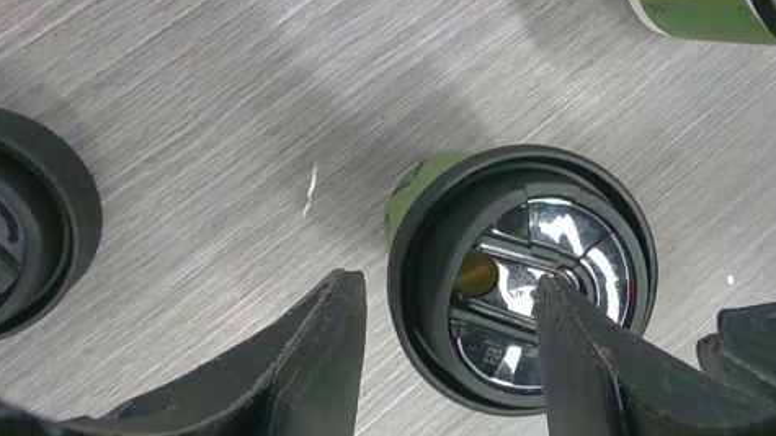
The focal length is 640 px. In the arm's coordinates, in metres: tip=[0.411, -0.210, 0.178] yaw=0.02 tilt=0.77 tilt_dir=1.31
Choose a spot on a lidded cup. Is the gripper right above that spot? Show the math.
Lidded cup: at (503, 283)
Going straight down, the gripper lands at: (414, 246)
Error right in the picture: about 0.026 m
Error up in the picture: about -0.012 m
Picture right, in the arm's axes = (cos(yaw), sin(yaw)) = (cos(0.02), sin(0.02)) = (1.000, 0.020)
Picture up, in the arm's axes = (-sin(yaw), cos(yaw)) = (-0.020, 1.000)
Move = error right * picture right + error up * picture up = 0.026 * (1.000, 0.020) + (-0.012) * (-0.020, 1.000) = (0.026, -0.011) m
New position = tip + move = (0.411, -0.210) + (0.026, -0.011) = (0.437, -0.221) m
Distance to move = sqrt(0.026^2 + (-0.011)^2) = 0.028 m
Lined up (within 0.02 m)? 0.028 >= 0.02, so no
